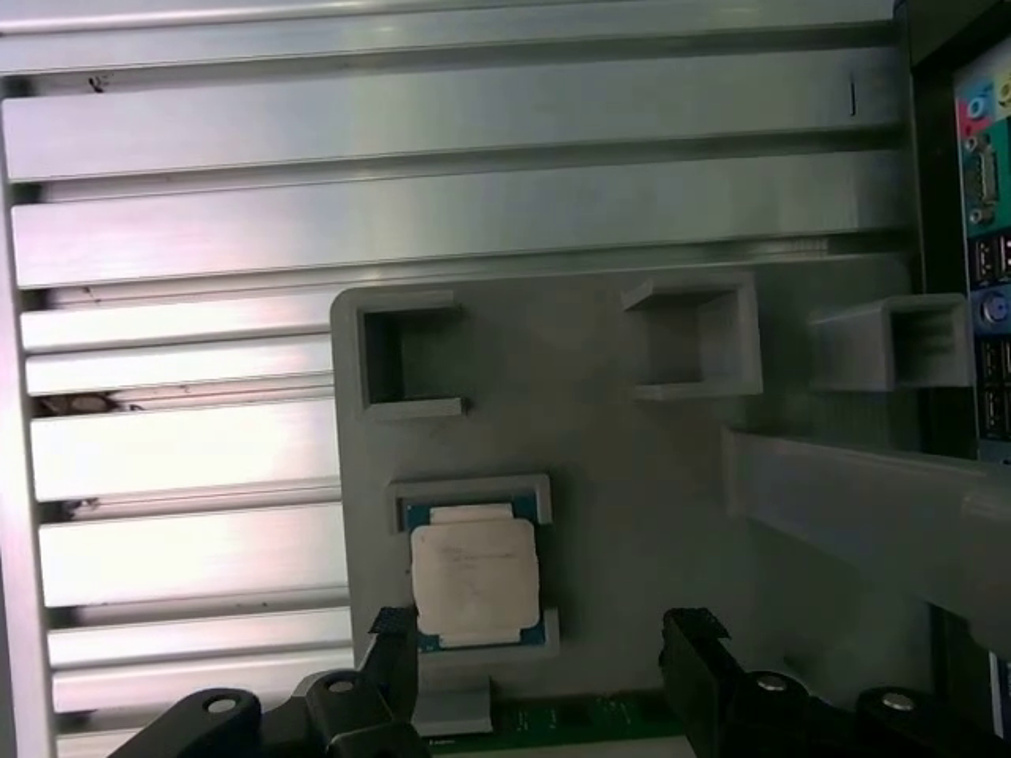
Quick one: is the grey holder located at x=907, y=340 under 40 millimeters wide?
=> Yes.
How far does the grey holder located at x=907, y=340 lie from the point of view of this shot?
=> Roughly 210 millimeters from the viewpoint.
